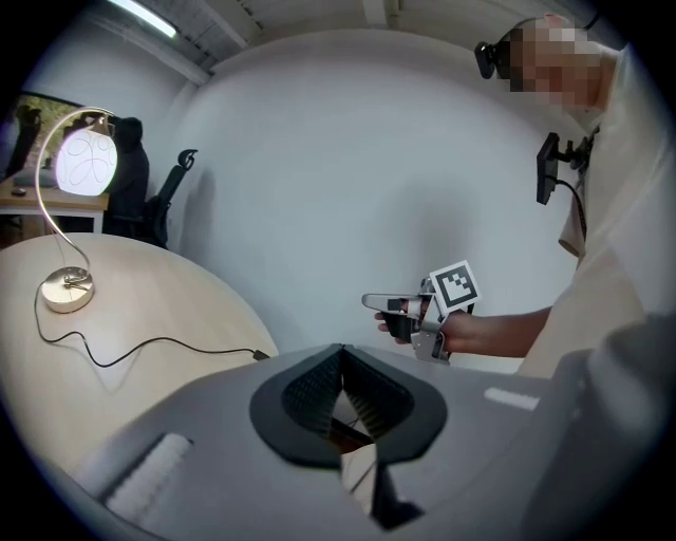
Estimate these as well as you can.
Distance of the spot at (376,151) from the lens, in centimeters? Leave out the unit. 64.4
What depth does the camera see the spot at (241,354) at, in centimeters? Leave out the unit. 32.4
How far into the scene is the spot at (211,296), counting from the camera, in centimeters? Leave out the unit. 42.7
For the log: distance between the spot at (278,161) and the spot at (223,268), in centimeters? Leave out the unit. 77.1
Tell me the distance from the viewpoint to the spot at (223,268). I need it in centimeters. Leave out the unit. 93.9
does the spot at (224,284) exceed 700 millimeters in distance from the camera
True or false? False
